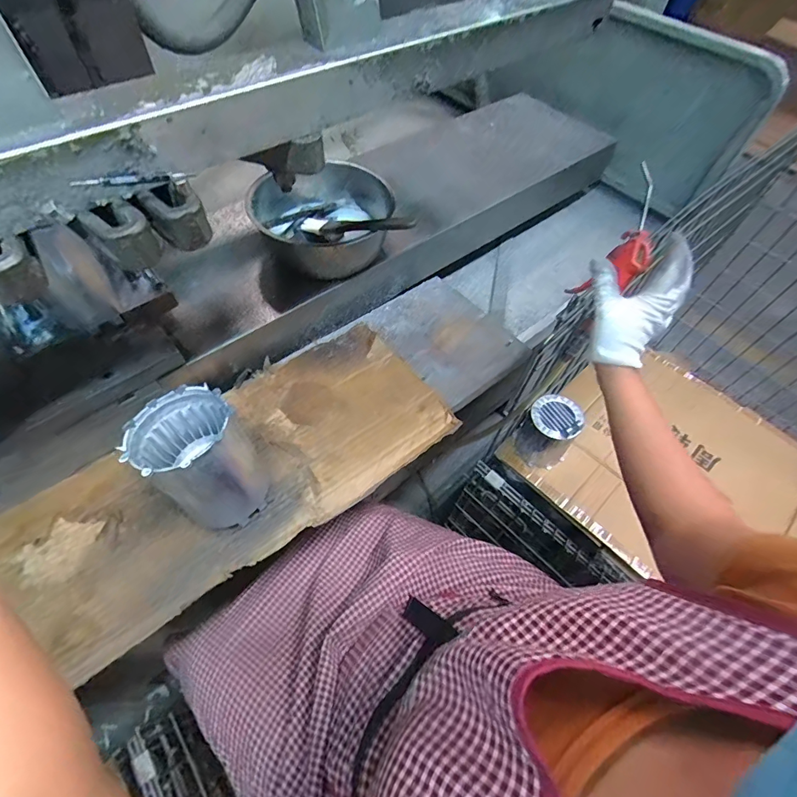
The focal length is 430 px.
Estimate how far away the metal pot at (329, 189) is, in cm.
59.3
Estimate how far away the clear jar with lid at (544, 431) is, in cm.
76.6
